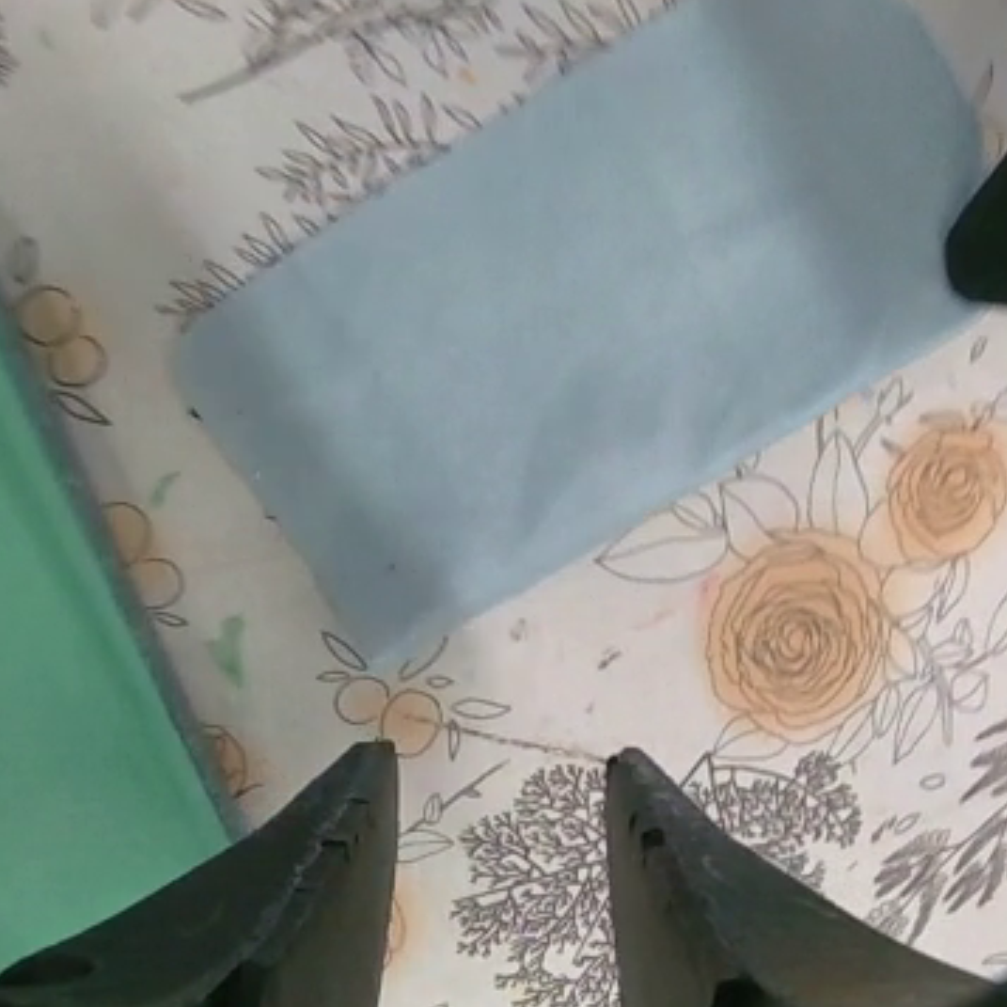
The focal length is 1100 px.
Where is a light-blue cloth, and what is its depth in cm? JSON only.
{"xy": [650, 272], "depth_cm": 19.5}
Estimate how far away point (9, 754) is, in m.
0.186
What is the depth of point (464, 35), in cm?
18.0
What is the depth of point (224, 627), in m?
0.191
